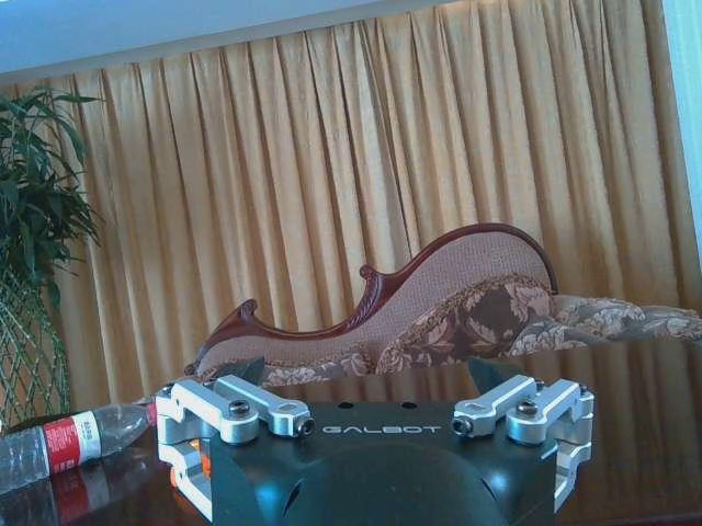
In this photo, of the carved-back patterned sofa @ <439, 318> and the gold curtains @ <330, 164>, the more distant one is the gold curtains.
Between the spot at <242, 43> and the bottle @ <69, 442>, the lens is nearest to the bottle @ <69, 442>.
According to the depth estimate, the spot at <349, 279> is 8 ft from the camera.
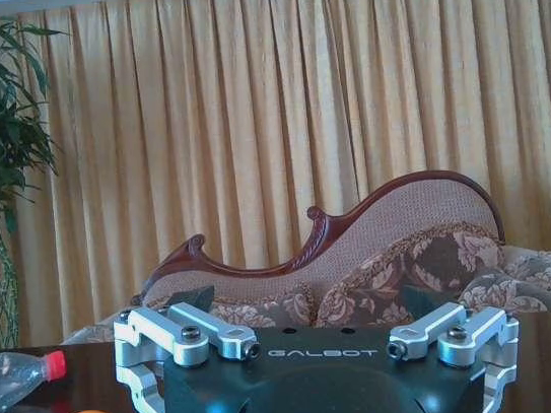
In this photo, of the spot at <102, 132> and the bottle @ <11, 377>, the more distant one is the spot at <102, 132>.
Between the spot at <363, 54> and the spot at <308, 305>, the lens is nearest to the spot at <308, 305>.
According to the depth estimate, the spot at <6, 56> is 7 ft from the camera.
